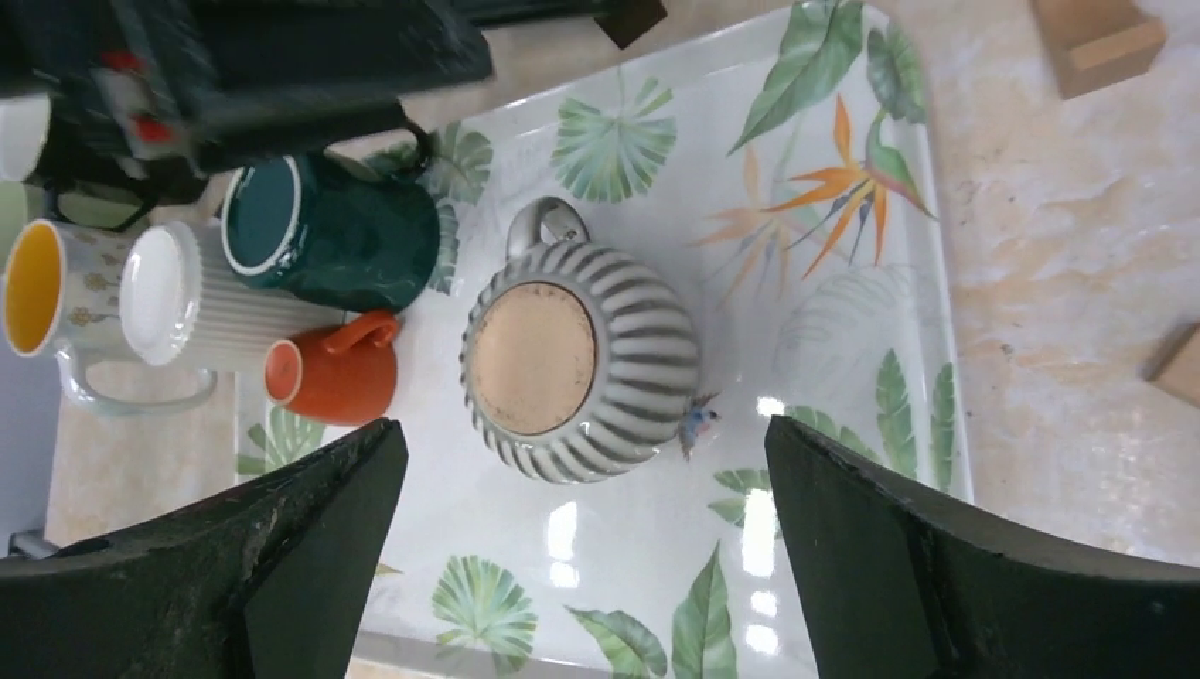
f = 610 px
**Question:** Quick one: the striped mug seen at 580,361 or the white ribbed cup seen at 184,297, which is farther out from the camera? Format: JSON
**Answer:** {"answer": "white ribbed cup"}

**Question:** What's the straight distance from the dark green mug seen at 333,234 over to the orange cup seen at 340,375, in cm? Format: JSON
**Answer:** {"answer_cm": 8}

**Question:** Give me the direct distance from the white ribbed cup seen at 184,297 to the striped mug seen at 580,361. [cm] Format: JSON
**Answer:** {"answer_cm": 24}

